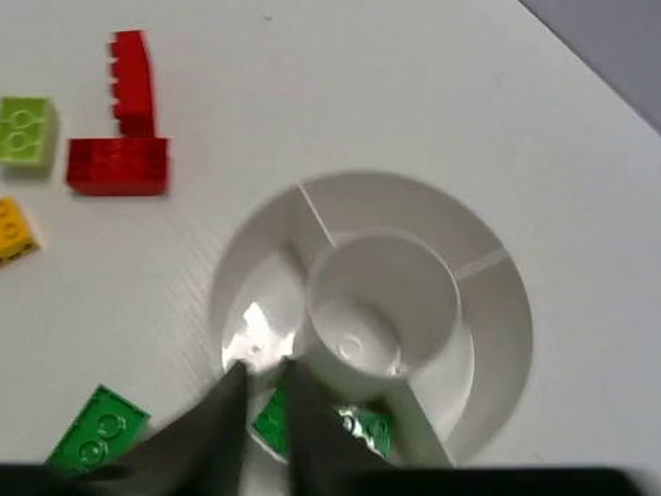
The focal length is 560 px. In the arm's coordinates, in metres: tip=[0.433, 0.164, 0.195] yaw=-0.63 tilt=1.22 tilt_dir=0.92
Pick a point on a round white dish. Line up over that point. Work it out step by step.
Round white dish: pixel (502, 290)
Where the gripper would land: (258, 442)
Error right in the picture ~ 0.117 m
Error up in the picture ~ 0.067 m
Picture right, in the arm's axes = (cos(yaw), sin(yaw)) = (cos(-0.63), sin(-0.63)) = (0.808, -0.589)
Picture up, in the arm's axes = (-sin(yaw), cos(yaw)) = (0.589, 0.808)
Move = error right * picture right + error up * picture up = 0.117 * (0.808, -0.589) + 0.067 * (0.589, 0.808) = (0.134, -0.015) m
New position = tip + move = (0.433, 0.164) + (0.134, -0.015) = (0.567, 0.149) m
Length of the move = sqrt(0.134**2 + (-0.015)**2) = 0.135 m
Lined up before moving (within 0.02 m)? 0.135 >= 0.02, so no
